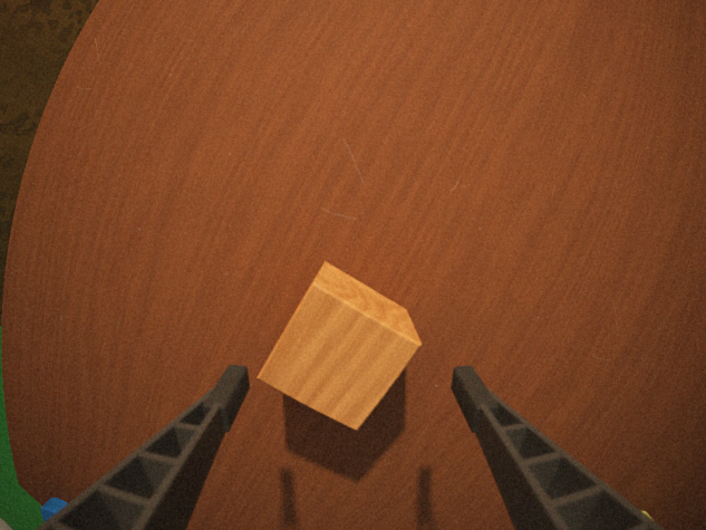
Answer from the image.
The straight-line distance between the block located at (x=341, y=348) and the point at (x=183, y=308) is 0.10 m.
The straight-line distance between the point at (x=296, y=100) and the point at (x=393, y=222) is 0.07 m.
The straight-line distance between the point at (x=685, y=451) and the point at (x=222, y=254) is 0.43 m.
